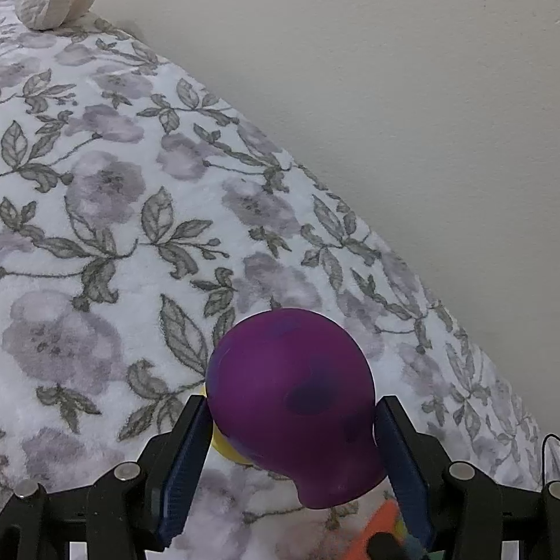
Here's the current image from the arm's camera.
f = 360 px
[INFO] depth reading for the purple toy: 10.0 cm
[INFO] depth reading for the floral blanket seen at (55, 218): 19.7 cm
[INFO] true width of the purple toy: 5.2 cm
